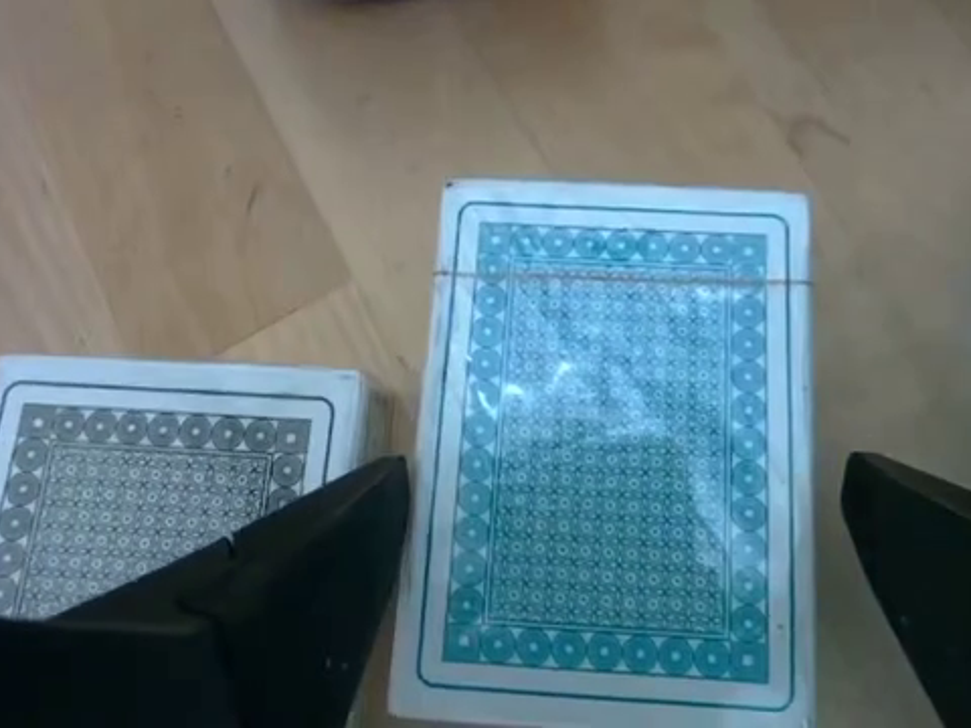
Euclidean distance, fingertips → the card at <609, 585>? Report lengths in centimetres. 1.7 cm.
